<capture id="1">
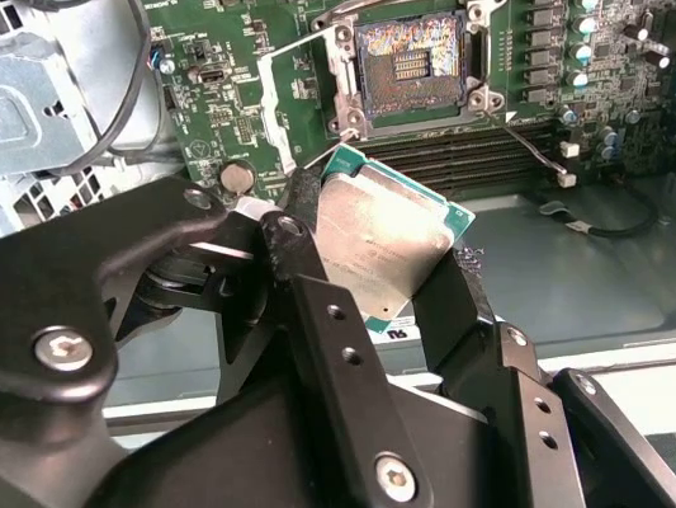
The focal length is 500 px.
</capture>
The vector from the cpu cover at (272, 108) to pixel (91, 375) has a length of 0.225 meters.
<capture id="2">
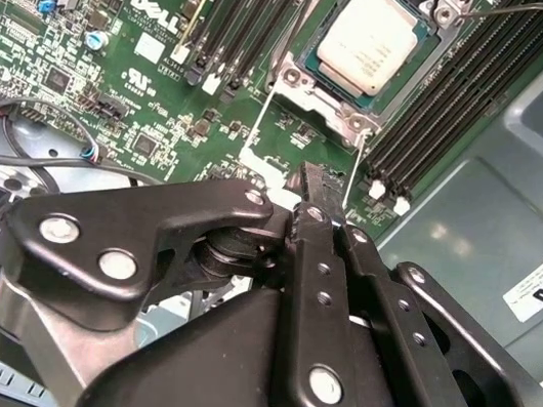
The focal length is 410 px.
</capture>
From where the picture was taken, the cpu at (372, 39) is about 0.210 meters away.
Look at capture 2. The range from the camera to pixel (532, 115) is 0.221 meters.
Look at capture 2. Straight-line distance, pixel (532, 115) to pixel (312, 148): 0.124 meters.
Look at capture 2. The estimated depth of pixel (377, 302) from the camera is 0.094 meters.
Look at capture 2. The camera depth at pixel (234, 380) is 0.064 meters.
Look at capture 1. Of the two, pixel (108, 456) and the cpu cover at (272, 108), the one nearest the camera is pixel (108, 456).
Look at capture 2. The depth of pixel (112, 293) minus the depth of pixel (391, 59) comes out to -0.150 meters.
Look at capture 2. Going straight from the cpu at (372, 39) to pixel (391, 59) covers 0.015 meters.
